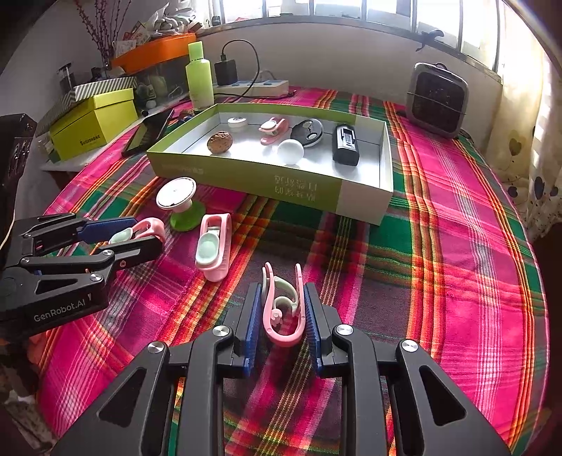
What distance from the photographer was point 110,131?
35.0 centimetres

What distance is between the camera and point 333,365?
0.06 m

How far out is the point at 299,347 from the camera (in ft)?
0.35

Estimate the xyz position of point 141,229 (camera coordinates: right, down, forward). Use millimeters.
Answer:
(-103, -4, 138)

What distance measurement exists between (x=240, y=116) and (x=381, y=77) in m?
0.44

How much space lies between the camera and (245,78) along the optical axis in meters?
0.54

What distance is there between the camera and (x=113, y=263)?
101 millimetres

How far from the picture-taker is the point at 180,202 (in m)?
0.14

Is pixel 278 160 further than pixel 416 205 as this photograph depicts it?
Yes

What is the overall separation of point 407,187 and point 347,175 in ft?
0.22

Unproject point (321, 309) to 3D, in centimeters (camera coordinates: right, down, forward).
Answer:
(1.9, 3.3, 9.3)

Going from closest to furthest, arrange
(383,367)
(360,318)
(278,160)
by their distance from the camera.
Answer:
(383,367)
(360,318)
(278,160)

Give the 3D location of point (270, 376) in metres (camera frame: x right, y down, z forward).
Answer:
(-0.005, 0.075, 0.098)

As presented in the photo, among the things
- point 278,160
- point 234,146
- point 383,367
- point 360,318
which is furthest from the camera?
point 234,146

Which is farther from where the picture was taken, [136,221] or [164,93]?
[164,93]

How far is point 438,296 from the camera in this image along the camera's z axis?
0.385 feet

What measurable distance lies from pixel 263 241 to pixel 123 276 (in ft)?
0.39

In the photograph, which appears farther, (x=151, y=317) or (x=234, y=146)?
(x=234, y=146)

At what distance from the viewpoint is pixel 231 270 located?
0.14 m

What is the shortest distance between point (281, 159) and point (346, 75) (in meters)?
0.47

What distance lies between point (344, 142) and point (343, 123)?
0.172ft

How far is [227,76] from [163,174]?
0.37 meters

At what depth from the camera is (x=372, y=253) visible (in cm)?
14.3
